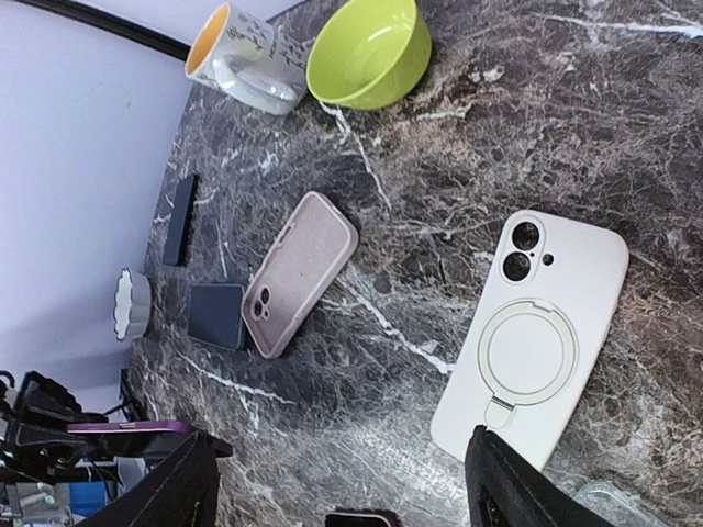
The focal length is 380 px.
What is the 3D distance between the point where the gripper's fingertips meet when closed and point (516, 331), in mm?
134

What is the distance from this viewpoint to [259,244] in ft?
1.285

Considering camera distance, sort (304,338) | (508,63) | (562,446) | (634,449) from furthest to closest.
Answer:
1. (304,338)
2. (508,63)
3. (562,446)
4. (634,449)

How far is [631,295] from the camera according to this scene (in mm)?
155

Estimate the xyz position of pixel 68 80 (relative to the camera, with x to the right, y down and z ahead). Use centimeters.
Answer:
(-53.9, -36.3, 54.7)

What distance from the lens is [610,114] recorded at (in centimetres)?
16.9

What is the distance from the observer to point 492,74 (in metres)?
0.228

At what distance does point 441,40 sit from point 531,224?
0.179 metres

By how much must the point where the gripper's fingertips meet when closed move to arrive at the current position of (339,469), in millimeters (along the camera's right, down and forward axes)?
(-1, 111, 176)

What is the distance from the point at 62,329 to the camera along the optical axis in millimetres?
626

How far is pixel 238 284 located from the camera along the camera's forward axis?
15.48 inches

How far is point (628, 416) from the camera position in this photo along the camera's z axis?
0.471ft

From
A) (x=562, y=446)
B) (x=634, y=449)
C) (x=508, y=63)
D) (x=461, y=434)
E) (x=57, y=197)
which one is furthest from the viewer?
(x=57, y=197)

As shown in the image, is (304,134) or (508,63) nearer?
(508,63)

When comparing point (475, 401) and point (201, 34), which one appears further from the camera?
point (201, 34)

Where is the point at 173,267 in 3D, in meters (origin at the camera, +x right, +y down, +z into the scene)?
(-0.271, 0.005, 0.567)

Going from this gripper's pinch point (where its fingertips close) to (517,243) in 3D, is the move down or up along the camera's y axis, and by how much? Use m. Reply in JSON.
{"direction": "up", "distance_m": 0.064}

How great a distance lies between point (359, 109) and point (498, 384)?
0.744 ft

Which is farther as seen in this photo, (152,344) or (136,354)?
(136,354)

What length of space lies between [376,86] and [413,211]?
92mm

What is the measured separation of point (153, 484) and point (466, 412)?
7.07 inches

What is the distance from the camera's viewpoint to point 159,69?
671mm

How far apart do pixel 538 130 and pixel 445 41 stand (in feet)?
0.392

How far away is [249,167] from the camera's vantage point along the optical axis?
17.15 inches

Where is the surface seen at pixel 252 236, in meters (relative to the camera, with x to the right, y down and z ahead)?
(-0.098, -0.031, 0.405)

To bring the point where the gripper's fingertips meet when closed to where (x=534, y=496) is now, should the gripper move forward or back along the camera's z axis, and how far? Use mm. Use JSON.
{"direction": "back", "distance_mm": 34}

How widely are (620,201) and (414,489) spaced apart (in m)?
0.221
